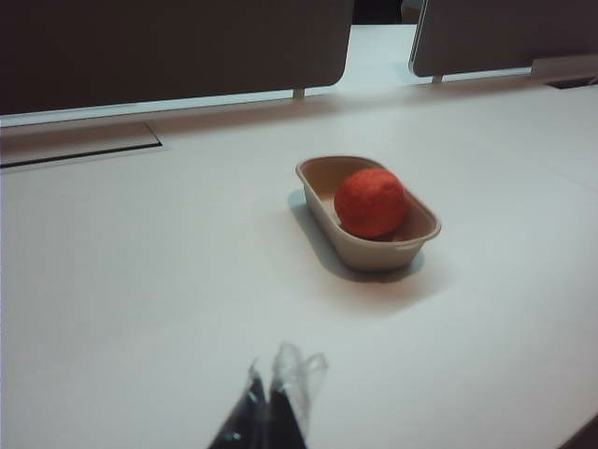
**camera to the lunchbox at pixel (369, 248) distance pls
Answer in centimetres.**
37.9

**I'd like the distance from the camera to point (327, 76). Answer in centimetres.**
85.7

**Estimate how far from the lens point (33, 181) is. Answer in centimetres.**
50.8

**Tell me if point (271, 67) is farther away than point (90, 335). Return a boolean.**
true

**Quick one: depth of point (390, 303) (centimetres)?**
38.8

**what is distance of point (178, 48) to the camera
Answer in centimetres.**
67.6

